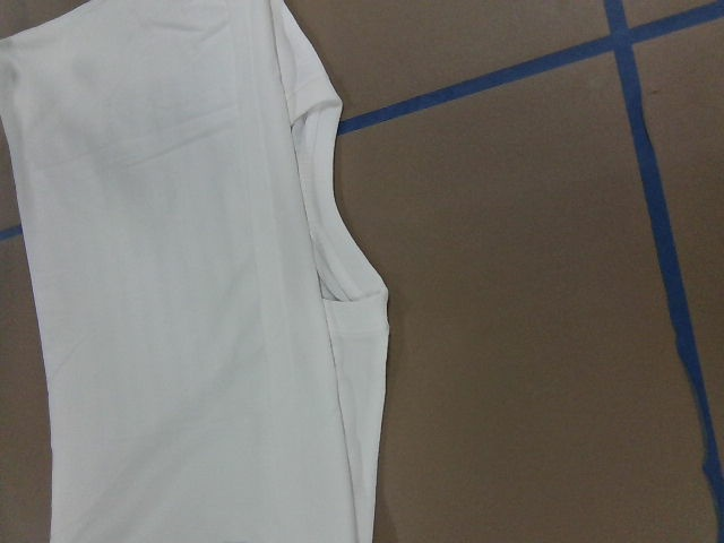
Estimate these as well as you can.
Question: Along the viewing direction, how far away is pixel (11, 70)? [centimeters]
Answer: About 53.7 cm.

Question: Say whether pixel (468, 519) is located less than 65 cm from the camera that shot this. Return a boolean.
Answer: True

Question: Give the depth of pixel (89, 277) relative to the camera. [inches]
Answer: About 18.6 in.

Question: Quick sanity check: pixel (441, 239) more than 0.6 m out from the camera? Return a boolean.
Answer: False

